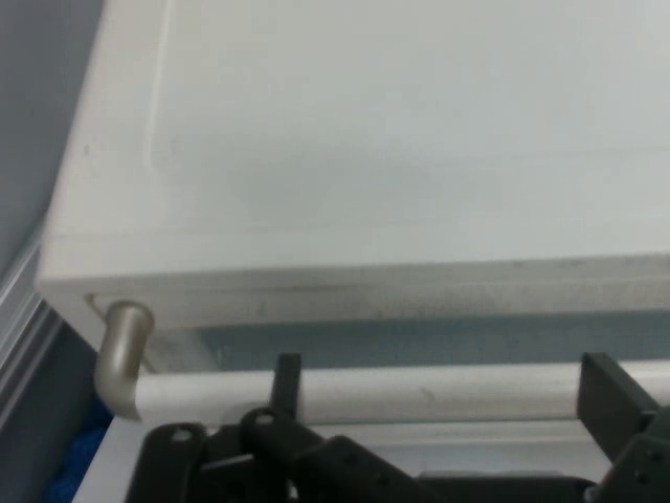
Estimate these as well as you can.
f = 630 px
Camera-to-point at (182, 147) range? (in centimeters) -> approximately 31.4 cm
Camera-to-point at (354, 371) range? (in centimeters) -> approximately 27.1 cm
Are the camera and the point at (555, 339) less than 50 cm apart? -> yes
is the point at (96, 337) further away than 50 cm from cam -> no
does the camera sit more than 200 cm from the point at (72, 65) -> no
